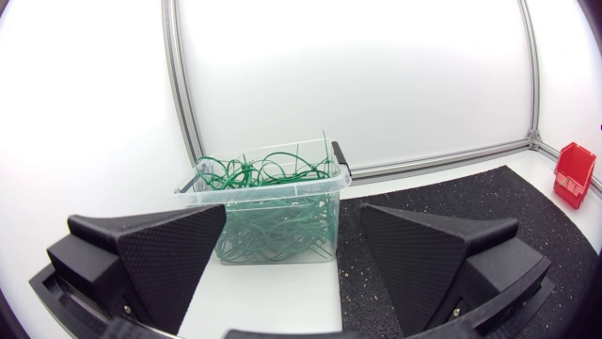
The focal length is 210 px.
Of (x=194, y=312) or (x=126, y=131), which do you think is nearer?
(x=194, y=312)

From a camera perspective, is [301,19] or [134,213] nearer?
[134,213]

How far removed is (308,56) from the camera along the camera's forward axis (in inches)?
20.14

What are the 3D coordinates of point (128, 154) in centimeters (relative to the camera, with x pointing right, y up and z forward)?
(-34.7, -0.3, 35.5)

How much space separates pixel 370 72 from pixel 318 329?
0.568 m

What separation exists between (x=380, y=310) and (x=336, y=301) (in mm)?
69

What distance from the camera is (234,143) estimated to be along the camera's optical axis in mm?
610

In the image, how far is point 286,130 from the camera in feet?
1.923

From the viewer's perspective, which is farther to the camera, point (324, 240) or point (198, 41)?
point (198, 41)

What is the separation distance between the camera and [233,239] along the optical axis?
1.073 feet

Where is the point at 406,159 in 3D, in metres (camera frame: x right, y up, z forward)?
(0.346, -0.018, 0.579)

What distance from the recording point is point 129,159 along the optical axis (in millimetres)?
357

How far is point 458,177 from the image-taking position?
0.480 m

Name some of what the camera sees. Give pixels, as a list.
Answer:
- transparent bin (274,231)

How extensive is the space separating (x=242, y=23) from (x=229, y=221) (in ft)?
1.608

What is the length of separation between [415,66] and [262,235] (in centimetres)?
56.8

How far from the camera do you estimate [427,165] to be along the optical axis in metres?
0.542

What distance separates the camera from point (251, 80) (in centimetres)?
54.3
